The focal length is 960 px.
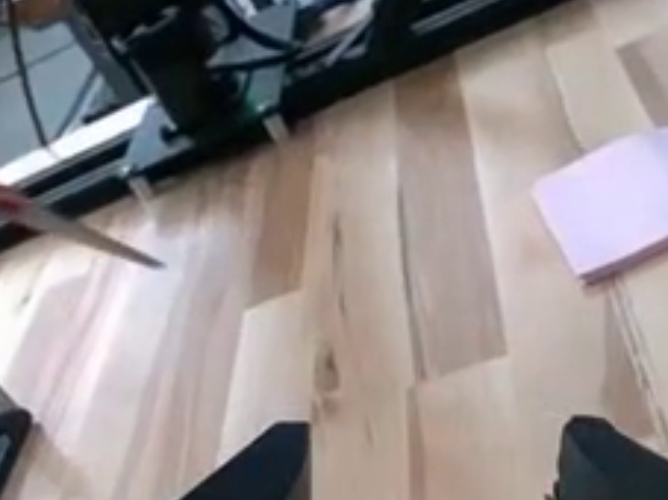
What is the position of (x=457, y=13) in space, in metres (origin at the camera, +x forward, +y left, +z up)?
(0.638, -0.082, 0.156)

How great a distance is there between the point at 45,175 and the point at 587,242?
19.66 inches

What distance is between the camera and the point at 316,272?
50.2 centimetres

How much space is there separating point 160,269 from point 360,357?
20.3 cm

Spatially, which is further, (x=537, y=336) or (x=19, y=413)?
(x=19, y=413)

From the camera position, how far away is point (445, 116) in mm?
574

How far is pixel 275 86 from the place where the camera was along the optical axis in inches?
26.42

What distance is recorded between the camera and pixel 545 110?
1.712ft

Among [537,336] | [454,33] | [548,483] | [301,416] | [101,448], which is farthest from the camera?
[454,33]

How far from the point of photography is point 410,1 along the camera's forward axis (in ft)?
2.07

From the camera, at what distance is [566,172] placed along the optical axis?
0.46 metres

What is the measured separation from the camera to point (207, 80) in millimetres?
677

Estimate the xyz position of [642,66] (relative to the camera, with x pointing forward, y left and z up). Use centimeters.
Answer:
(51.0, -16.5, 9.8)

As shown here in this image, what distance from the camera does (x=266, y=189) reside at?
0.61 m

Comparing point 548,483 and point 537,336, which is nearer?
point 548,483

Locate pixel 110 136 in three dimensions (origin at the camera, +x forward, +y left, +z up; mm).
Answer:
(783, 180, 91)

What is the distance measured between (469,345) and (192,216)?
28.2 cm

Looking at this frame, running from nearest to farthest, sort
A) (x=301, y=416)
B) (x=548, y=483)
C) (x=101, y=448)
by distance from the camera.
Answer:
1. (x=548, y=483)
2. (x=301, y=416)
3. (x=101, y=448)

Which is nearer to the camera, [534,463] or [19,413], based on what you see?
[534,463]

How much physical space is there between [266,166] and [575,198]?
0.26 metres

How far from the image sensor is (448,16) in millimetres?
641

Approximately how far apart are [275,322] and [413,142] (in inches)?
5.94

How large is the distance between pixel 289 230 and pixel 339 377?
0.15 metres
